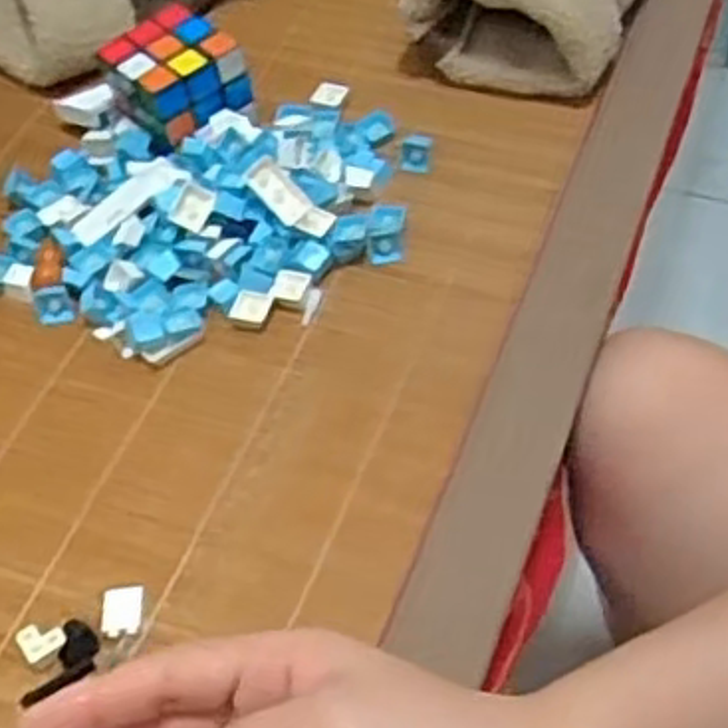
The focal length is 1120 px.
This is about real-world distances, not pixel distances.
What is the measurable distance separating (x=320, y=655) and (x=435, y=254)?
313 mm

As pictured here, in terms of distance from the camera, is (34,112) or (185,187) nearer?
(185,187)

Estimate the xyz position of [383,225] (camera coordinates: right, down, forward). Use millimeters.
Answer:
(11, -77, 614)

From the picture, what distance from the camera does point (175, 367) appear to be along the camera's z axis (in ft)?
1.901

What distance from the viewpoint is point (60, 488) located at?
548 mm

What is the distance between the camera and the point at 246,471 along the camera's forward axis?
1.762 ft

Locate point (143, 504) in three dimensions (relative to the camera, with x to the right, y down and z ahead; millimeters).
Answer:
(-101, 65, 537)

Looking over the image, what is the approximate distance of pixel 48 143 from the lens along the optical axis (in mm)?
704

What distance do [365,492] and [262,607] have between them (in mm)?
68

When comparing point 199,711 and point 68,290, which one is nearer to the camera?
point 199,711

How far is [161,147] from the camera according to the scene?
2.185 feet

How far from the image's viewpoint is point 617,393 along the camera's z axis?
0.561 meters

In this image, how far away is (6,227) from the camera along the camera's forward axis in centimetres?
64.8

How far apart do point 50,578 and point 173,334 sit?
135 millimetres

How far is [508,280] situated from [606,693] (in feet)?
1.003

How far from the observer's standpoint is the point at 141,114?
675 millimetres

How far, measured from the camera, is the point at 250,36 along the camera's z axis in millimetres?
729

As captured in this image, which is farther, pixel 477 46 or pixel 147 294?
pixel 477 46

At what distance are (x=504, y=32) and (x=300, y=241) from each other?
188 mm

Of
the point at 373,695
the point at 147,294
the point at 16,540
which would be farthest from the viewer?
the point at 147,294

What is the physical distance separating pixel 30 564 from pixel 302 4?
411 mm

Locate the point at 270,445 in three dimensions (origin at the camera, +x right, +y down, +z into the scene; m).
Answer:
(-0.044, 0.039, 0.543)

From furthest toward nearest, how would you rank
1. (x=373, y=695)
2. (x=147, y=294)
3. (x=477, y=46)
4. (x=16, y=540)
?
(x=477, y=46) > (x=147, y=294) > (x=16, y=540) > (x=373, y=695)
